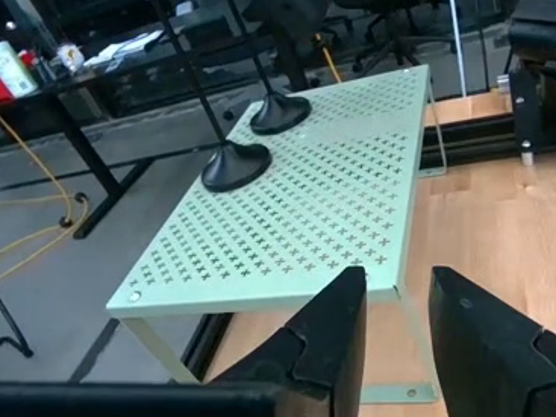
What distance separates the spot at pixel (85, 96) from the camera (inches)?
165.0in
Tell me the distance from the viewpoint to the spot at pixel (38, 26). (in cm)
391.5cm
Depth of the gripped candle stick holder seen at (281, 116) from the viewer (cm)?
51.0cm
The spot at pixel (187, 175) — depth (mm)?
2931mm
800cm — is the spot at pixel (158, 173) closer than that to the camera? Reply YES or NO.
YES
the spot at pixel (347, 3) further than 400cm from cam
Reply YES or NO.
NO
